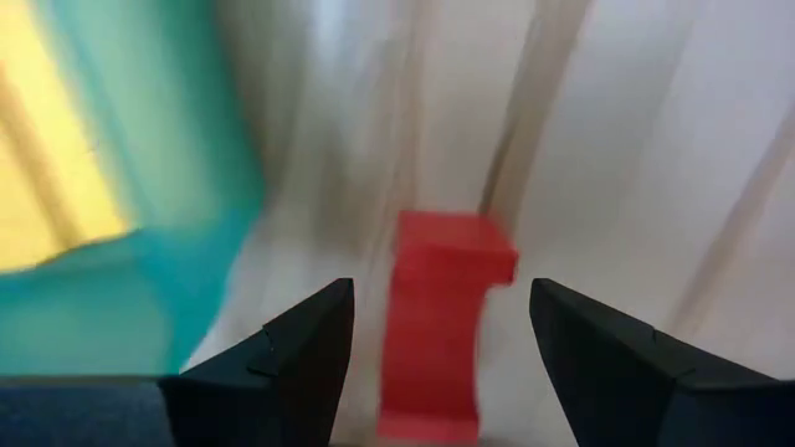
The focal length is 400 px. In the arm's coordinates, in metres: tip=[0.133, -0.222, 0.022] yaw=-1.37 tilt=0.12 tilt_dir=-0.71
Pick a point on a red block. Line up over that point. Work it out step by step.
Red block: at (437, 325)
Going straight down, the gripper lands at: (438, 297)
Error right in the picture ≈ -0.001 m
Error up in the picture ≈ -0.006 m
Picture right, in the arm's axes = (cos(yaw), sin(yaw)) = (cos(-1.37), sin(-1.37)) = (0.199, -0.980)
Picture up, in the arm's axes = (-sin(yaw), cos(yaw)) = (0.980, 0.199)
Move = error right · picture right + error up · picture up = -0.001 · (0.199, -0.980) + (-0.006) · (0.980, 0.199) = (-0.006, 0.000) m
Goal = tip + move = (0.133, -0.222) + (-0.006, 0.000) = (0.127, -0.222) m
Distance to move = √((-0.006)² + 0.000²) = 0.006 m
Lined up already (within 0.02 m)? 0.006 < 0.02, so yes
